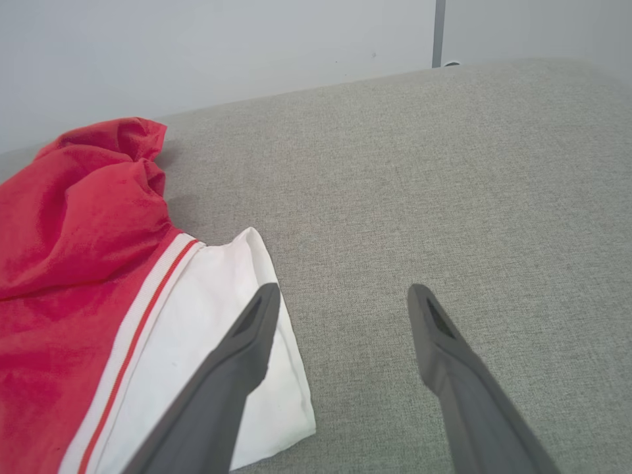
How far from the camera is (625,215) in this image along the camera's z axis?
20.4 cm

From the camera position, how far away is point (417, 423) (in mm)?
158

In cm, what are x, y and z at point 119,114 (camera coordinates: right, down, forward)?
(-35.5, -22.1, 60.7)

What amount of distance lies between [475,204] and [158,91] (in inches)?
22.70

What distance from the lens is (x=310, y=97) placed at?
37.3 centimetres

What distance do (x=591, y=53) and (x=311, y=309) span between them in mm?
758

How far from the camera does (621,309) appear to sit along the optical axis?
168 mm

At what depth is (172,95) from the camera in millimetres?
590

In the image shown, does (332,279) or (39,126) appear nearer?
(332,279)

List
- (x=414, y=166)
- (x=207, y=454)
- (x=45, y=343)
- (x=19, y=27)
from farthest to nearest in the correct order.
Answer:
(x=19, y=27)
(x=414, y=166)
(x=45, y=343)
(x=207, y=454)

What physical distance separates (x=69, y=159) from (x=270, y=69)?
0.415 m

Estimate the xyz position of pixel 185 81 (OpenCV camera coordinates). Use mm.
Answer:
(-223, -268, 574)

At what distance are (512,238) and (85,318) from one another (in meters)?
0.280

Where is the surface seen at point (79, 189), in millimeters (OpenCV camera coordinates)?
(-150, -30, 215)

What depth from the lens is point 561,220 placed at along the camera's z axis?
0.209m

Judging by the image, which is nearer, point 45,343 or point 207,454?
point 207,454

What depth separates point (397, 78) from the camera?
372 mm

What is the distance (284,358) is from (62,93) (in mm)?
654

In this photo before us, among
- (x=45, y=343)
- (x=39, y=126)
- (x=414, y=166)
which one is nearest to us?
(x=45, y=343)

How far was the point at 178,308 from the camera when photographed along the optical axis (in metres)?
0.214

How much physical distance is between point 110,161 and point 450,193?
10.07 inches

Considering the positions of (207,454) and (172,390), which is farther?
(172,390)

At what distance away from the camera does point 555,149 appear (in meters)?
0.253
